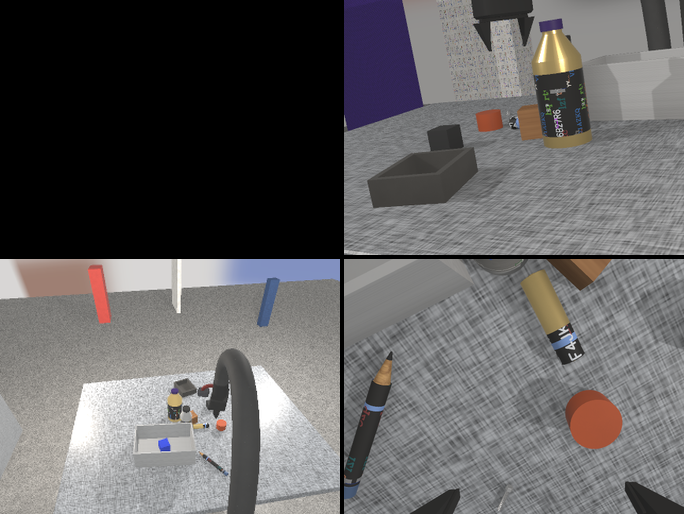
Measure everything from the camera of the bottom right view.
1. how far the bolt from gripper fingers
156 mm away.
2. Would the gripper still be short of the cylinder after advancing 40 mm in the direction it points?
yes
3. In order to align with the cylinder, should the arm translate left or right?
Right.
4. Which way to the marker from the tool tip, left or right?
Hmm, left.
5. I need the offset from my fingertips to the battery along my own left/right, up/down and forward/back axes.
It's 9 mm to the right, 68 mm up and 106 mm forward.
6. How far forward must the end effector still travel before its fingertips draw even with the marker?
Roughly 111 mm ahead of the tips.
